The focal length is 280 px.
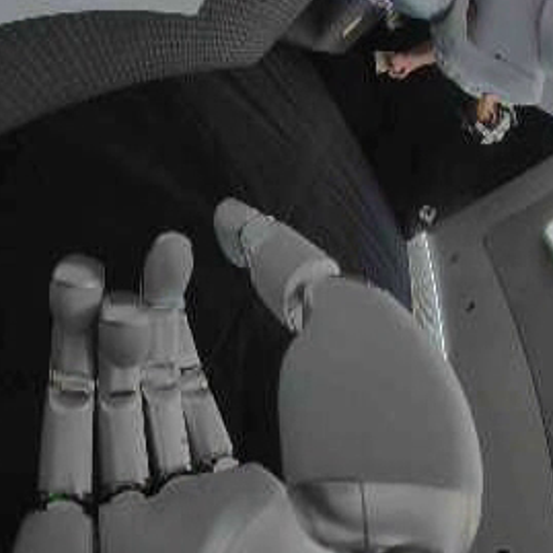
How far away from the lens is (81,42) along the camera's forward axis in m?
0.173

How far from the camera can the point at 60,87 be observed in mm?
189

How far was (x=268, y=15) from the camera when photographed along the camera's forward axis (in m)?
0.463

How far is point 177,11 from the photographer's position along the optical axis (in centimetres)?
25.0

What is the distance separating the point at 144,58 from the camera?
0.282 meters

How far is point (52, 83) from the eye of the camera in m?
0.176

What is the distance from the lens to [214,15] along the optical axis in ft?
1.072

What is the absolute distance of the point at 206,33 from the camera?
35.6 cm
